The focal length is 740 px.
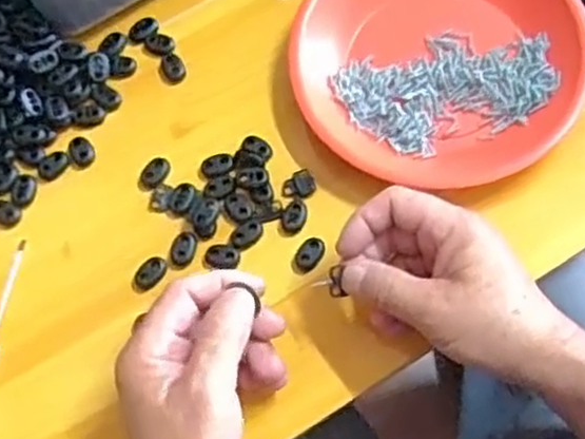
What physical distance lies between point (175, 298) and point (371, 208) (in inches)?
4.56

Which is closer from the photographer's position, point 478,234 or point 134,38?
point 478,234

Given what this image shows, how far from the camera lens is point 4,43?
1.715 feet

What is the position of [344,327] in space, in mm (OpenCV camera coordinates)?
(32, 66, 453)

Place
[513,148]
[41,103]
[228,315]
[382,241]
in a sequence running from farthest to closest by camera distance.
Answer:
1. [41,103]
2. [513,148]
3. [382,241]
4. [228,315]

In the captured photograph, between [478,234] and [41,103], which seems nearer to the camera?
[478,234]

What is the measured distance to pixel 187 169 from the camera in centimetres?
50.4

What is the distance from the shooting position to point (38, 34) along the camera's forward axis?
20.71 inches

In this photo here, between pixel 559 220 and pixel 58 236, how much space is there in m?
0.334

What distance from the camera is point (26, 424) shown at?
462mm

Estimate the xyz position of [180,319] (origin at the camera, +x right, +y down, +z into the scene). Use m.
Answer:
(-0.057, 0.052, 0.398)

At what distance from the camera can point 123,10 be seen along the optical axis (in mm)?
551

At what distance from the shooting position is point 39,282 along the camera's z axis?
0.496m

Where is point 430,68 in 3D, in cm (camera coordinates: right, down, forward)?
(9.4, -10.3, 49.5)

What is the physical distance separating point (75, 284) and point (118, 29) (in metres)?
0.186

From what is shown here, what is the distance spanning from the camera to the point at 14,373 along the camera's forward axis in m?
0.474

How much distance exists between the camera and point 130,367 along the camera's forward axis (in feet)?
1.265

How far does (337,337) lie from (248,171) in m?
0.123

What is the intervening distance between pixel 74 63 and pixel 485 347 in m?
0.339

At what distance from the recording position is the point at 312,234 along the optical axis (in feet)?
1.555

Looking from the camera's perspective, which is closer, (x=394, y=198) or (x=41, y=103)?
(x=394, y=198)

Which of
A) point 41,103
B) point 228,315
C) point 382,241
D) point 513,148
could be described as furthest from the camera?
point 41,103

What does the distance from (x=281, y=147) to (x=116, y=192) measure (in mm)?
113
